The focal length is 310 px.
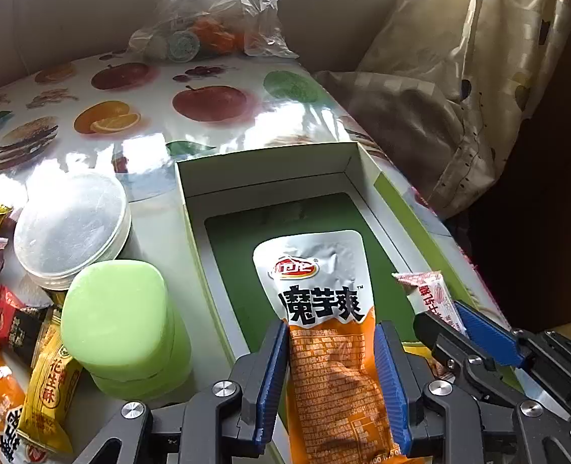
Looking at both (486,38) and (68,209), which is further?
(486,38)

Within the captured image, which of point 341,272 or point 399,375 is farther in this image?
point 341,272

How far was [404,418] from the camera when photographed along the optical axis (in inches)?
2.60

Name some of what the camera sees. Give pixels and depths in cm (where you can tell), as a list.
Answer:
- candy bar [426, 288]: 16.2 cm
- plastic bag [215, 3]: 31.3 cm
- open white box [270, 165]: 22.8 cm
- green-lidded jar [119, 316]: 10.3 cm
- curtain [482, 39]: 39.2 cm
- clear-lidded jar [71, 230]

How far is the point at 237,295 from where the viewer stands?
0.183 meters

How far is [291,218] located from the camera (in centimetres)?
22.8

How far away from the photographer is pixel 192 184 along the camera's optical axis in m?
0.208

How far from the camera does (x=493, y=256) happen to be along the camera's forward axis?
0.758 metres

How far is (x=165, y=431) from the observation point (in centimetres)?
6.7

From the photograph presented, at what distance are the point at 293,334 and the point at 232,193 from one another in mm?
134

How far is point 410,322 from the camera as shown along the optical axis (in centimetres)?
19.1

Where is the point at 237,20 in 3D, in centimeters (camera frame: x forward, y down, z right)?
(32.8, -26.9, -7.0)

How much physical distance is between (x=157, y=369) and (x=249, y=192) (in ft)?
0.497

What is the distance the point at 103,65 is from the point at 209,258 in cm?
37.4

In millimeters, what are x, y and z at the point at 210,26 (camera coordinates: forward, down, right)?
(348, -278, -112)

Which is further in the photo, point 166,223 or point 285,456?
point 166,223

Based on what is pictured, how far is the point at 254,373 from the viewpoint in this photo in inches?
3.43

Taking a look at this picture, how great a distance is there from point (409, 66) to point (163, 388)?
0.694m
